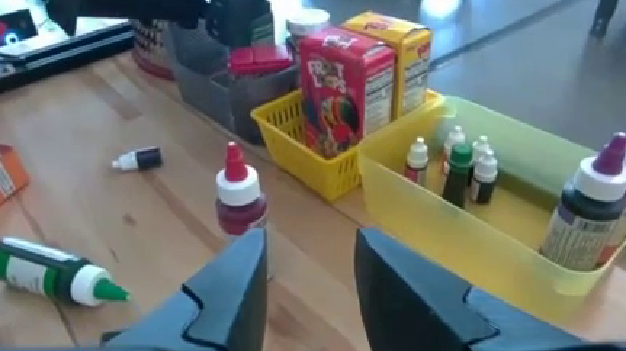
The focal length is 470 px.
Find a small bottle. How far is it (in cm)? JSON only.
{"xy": [41, 270], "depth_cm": 33.9}
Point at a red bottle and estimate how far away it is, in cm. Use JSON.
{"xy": [241, 199], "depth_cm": 30.2}
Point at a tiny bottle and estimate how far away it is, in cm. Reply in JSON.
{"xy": [416, 163], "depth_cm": 40.8}
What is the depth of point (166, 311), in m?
0.067
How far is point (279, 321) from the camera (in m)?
0.328
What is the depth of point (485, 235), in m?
0.297
